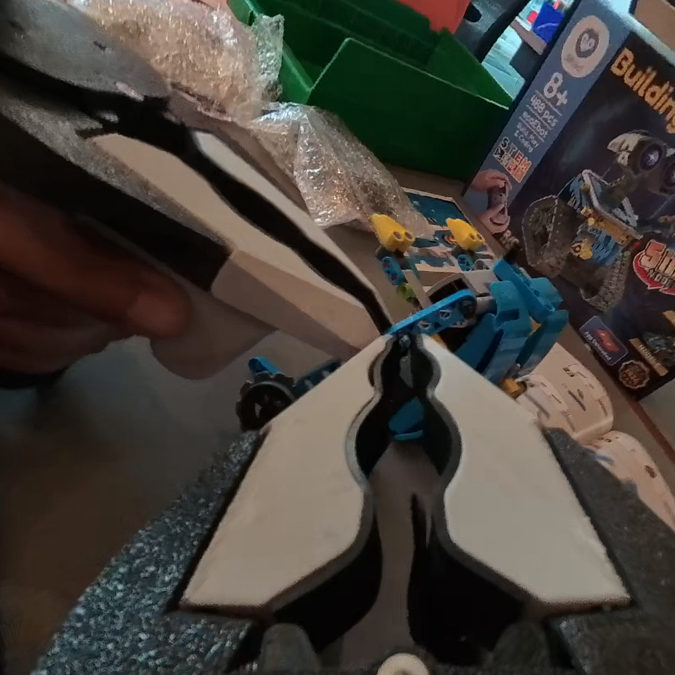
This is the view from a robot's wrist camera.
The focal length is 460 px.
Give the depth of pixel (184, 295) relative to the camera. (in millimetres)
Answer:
approx. 149 mm
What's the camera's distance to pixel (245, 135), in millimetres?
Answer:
approx. 450 mm
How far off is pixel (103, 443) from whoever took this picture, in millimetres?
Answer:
approx. 215 mm
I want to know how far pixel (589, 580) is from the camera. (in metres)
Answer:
approx. 0.058 m
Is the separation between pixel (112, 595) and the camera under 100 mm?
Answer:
yes
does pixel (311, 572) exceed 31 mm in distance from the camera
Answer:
yes
